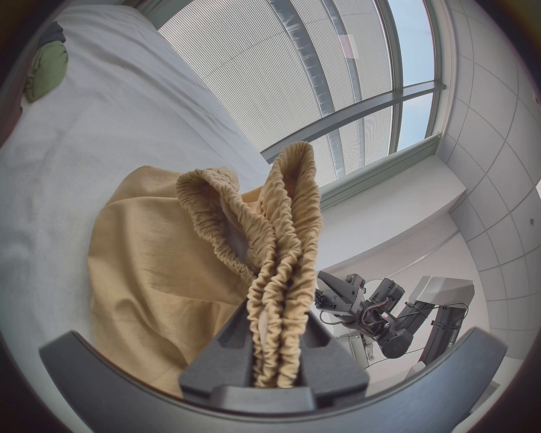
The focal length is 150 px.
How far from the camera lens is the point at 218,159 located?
1.408 feet

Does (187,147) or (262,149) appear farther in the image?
(262,149)

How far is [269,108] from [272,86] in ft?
0.601

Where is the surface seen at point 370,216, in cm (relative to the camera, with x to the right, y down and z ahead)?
(131.5, -1.1, 170.9)

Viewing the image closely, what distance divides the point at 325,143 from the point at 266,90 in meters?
0.752

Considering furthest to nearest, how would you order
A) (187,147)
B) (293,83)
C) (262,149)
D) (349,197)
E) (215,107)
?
(349,197) → (262,149) → (293,83) → (215,107) → (187,147)

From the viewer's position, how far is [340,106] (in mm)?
1093

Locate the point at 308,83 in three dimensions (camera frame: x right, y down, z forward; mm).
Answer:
(303, -1059, 893)

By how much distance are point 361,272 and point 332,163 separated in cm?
177.9

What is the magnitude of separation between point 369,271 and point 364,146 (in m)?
1.898

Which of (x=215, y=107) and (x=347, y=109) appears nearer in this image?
(x=215, y=107)

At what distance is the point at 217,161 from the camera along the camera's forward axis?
416 millimetres

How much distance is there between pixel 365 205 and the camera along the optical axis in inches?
69.91

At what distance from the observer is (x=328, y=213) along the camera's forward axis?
1.980 m

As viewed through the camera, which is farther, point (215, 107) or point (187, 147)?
point (215, 107)

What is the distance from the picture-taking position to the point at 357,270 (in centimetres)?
208.9

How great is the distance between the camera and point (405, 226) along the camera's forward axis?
4.779 ft

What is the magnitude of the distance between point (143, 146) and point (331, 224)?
2.036m

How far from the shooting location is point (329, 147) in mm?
1354

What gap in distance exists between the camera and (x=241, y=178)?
544 mm

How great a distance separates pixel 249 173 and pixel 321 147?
103.9 cm

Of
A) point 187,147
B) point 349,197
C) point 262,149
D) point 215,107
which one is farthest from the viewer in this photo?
point 349,197

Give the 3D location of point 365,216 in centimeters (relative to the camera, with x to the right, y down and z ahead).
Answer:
(125.8, -1.4, 173.9)
